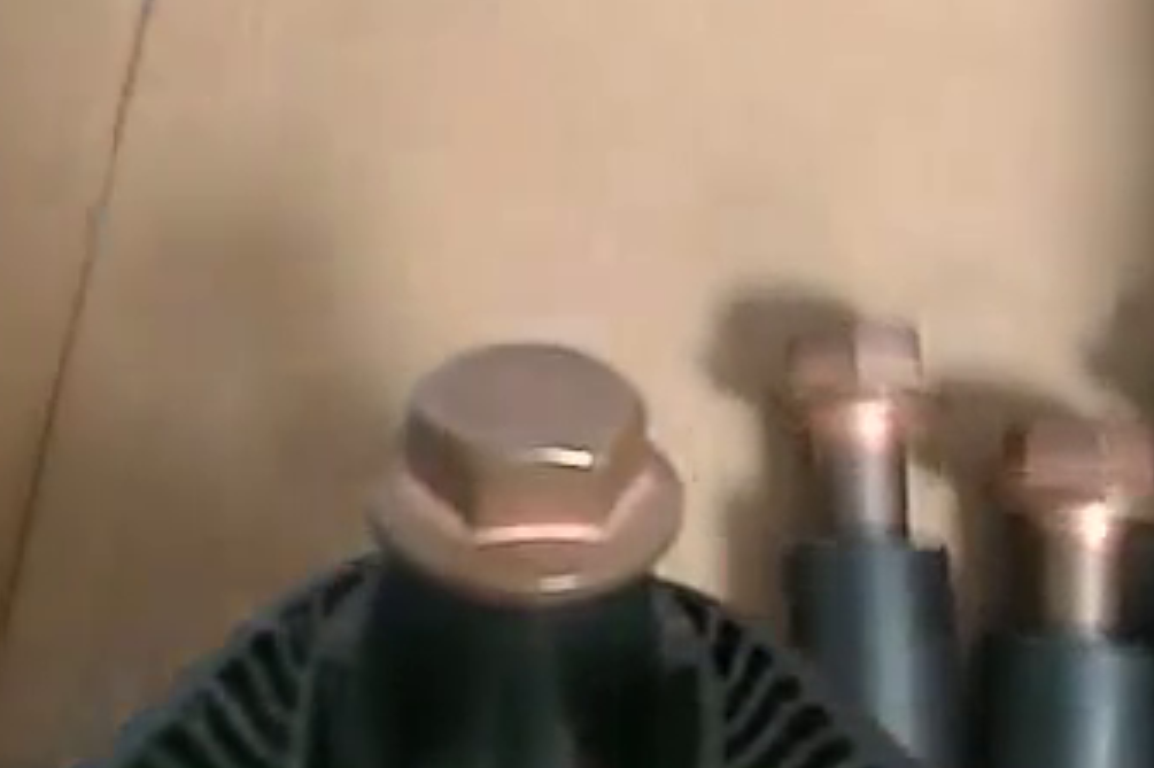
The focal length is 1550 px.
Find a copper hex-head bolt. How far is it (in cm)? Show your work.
Location: (856, 370)
Opposite edges: (856, 322), (856, 535)
Size in the image = 535 − 322 = 213 px
Actual size ≈ 2.4 cm
Depth = focal length × actual size ÷ size in the image = 1550 × 2.4 ÷ 213 = 17.5 cm
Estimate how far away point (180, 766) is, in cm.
9.9
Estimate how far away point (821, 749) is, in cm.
10.4
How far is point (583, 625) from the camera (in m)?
0.107
